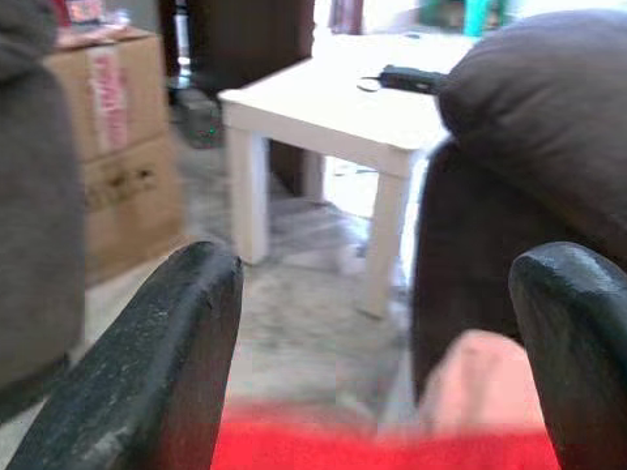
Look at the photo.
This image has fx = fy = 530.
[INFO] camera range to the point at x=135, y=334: 0.068 m
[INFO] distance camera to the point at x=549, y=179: 0.379 m
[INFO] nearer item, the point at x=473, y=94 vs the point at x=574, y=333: the point at x=574, y=333
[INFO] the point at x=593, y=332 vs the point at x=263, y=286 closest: the point at x=593, y=332
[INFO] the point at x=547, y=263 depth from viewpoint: 0.088 m
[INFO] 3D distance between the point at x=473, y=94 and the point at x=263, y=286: 0.651 m
